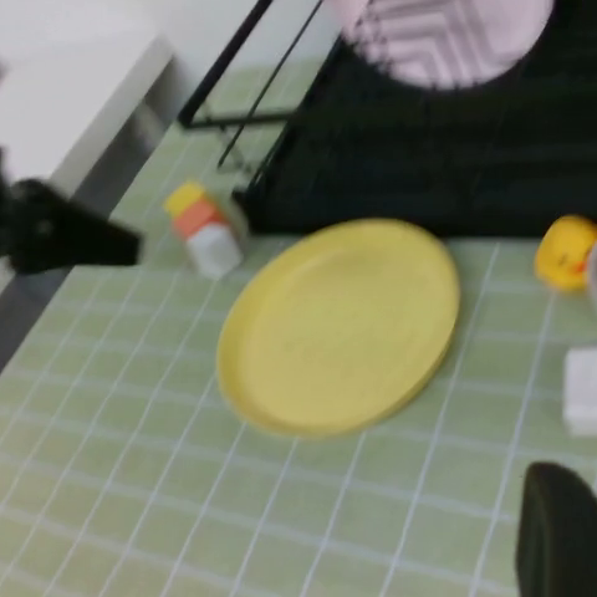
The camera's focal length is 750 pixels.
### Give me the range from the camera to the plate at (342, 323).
52.7 cm

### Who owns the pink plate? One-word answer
Unknown

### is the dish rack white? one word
Black

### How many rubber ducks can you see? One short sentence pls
There is one rubber duck.

